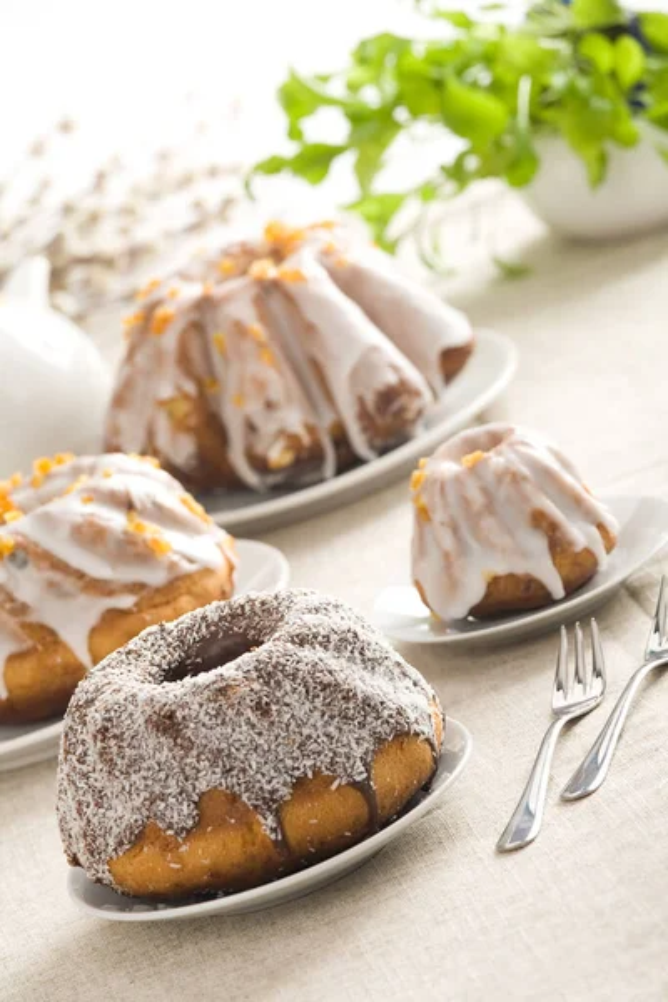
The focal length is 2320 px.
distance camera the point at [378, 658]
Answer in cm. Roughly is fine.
86
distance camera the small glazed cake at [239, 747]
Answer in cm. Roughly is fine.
83
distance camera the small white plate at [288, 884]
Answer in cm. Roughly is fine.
82
